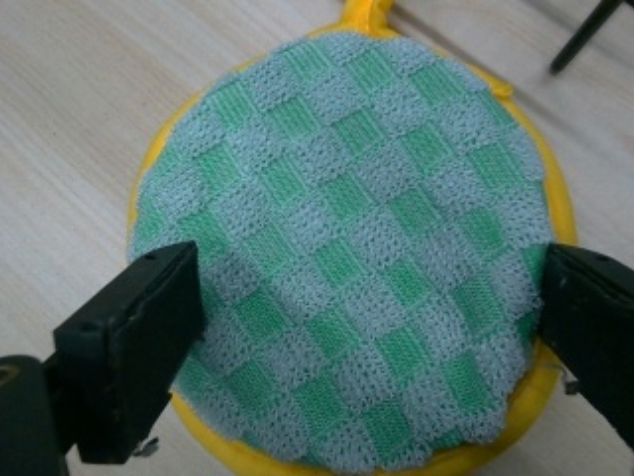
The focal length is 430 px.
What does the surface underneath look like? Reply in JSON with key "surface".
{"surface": "light wood grain"}
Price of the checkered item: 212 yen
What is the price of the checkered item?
The checkered item costs 212 yen.
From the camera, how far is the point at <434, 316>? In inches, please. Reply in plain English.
It's 4 inches away.
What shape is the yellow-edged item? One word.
Round
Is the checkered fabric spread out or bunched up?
The checkered fabric is spread out.
